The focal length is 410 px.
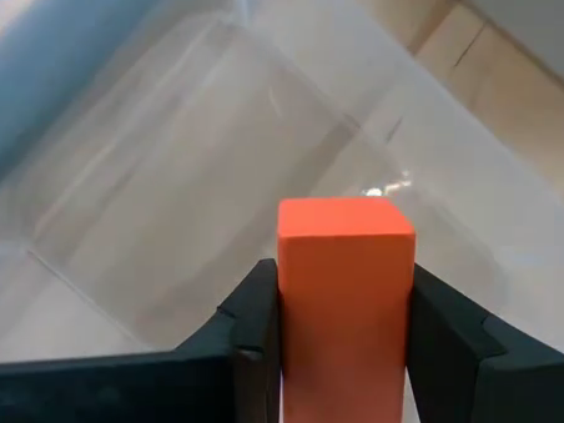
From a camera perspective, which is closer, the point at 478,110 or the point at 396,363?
the point at 396,363

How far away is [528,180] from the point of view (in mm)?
166

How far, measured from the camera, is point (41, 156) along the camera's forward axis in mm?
161

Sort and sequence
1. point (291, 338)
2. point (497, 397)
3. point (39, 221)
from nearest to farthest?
point (497, 397)
point (291, 338)
point (39, 221)

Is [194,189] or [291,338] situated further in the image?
[194,189]

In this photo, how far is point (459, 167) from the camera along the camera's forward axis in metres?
0.17

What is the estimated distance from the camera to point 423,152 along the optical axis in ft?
0.54

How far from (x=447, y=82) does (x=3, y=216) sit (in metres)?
0.18

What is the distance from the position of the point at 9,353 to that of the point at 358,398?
0.454ft

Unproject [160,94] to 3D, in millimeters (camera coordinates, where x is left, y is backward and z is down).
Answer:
(47, -164, -46)

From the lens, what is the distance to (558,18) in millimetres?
140

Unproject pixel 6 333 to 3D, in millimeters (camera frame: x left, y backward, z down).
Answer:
(103, -159, 46)

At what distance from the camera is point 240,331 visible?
0.07 m

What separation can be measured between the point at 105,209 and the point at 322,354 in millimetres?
111

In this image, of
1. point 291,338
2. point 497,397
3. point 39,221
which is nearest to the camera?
point 497,397

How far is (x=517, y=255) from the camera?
0.539ft

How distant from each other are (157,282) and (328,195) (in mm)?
75

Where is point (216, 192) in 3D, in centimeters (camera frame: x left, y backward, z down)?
(2.5, -16.3, -0.7)

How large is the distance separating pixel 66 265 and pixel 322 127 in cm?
11.3

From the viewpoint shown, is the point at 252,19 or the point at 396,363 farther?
the point at 252,19

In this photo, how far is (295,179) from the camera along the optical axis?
16.4 centimetres

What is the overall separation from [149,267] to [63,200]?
0.136ft

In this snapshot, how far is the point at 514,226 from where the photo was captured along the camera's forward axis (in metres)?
0.17
